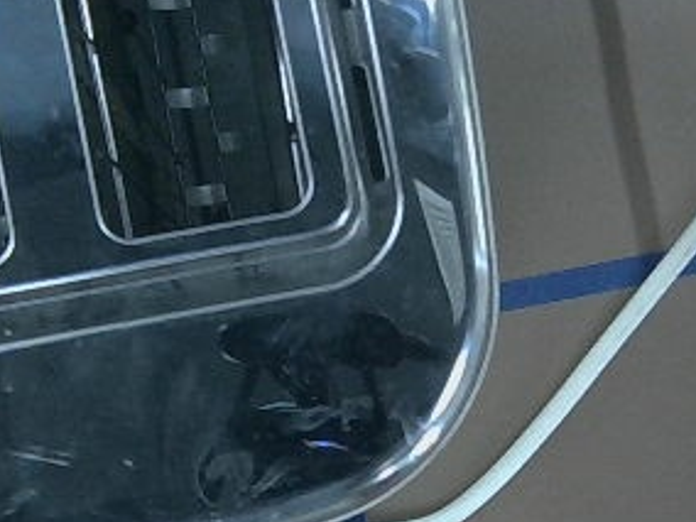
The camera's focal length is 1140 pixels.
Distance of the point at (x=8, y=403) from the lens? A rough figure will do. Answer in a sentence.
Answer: In camera coordinates, the point at (x=8, y=403) has a depth of 20 centimeters.
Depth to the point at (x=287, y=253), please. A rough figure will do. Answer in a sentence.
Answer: Judging by eye, the point at (x=287, y=253) is 20 centimeters from the camera.
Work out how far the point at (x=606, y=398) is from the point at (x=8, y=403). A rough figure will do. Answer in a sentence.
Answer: distance from the point at (x=606, y=398) to the point at (x=8, y=403) is roughly 23 centimeters
